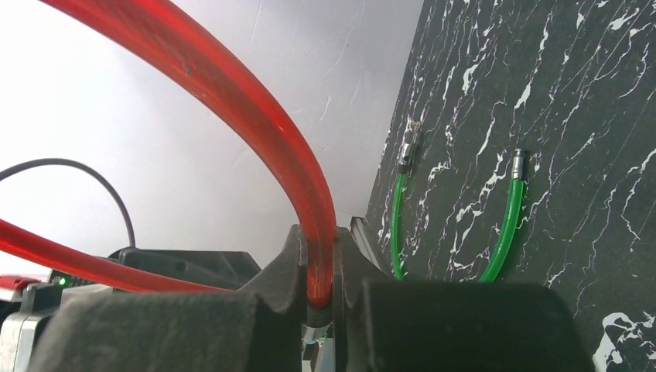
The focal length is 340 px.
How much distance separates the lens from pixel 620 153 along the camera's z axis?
25.4 cm

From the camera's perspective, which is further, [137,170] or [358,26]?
[137,170]

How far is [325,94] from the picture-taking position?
76.4 centimetres

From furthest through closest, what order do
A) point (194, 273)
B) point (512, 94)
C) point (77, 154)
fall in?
point (77, 154)
point (512, 94)
point (194, 273)

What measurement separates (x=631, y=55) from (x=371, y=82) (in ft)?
1.787

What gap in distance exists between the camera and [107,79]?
696mm

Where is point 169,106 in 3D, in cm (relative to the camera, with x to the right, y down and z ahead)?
(-35.0, -18.2, 73.2)

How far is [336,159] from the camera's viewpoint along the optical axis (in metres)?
0.827

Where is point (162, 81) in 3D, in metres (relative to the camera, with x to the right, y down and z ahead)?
(-0.354, -0.229, 0.711)

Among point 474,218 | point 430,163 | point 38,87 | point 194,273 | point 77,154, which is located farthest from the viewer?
point 77,154

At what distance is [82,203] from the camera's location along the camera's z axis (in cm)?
79.1

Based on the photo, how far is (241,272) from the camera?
0.290 metres

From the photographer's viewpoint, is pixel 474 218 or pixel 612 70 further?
pixel 474 218

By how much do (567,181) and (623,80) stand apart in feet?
0.289

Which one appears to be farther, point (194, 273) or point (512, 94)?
point (512, 94)

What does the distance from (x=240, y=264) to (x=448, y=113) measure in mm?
384

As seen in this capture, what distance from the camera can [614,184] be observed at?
255 mm

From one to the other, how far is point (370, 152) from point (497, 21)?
0.437 m

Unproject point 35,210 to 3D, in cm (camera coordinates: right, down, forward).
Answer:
(-69.2, 4.9, 78.5)

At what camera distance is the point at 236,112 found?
8.0 centimetres

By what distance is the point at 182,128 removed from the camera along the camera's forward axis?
2.472 ft

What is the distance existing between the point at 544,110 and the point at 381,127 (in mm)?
489

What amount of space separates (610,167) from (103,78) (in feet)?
2.772
